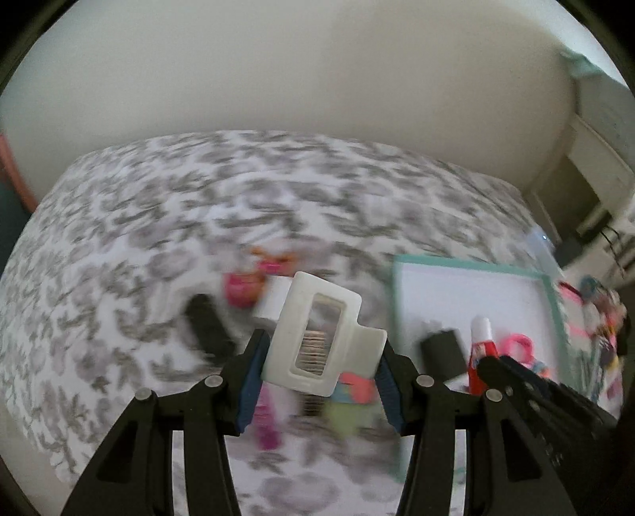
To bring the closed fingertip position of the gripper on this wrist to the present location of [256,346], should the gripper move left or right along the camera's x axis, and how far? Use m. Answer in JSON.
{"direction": "left", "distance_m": 0.025}

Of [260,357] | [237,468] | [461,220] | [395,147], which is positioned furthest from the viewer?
[395,147]

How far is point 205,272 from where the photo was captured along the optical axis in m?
0.250

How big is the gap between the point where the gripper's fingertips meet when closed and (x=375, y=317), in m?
0.123

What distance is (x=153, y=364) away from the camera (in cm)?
19.3

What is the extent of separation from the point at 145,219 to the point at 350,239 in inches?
11.45

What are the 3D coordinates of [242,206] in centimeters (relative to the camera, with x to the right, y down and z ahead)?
(-9.6, -8.6, 29.8)

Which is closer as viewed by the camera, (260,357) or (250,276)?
(260,357)

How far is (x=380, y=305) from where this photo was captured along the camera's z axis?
0.245 meters

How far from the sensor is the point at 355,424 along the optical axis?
0.185 metres

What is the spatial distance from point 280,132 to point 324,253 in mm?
290

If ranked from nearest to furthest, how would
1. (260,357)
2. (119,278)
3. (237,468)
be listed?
1. (260,357)
2. (237,468)
3. (119,278)

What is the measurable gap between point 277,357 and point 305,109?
0.460 meters

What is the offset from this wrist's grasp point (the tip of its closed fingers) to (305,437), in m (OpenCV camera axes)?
(-0.009, 0.108, 0.046)

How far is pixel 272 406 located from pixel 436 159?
49.3 cm

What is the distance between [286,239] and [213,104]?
0.370 meters

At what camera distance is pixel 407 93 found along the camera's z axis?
13.41 inches

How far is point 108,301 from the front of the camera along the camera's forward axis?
218 millimetres

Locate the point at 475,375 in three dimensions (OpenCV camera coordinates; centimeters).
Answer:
(10.6, 6.8, 12.7)

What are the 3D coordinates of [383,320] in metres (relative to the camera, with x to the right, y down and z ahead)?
(0.068, 0.048, 0.237)

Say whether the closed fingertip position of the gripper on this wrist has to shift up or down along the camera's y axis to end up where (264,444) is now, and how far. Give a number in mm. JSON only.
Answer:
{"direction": "down", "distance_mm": 112}

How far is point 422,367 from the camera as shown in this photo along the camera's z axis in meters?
0.207

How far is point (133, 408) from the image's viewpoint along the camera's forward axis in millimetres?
54

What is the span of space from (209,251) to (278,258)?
3.41 inches

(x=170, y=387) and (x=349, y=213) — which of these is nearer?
(x=170, y=387)

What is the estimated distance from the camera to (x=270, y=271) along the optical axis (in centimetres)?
23.0

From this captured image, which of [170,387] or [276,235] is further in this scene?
[276,235]
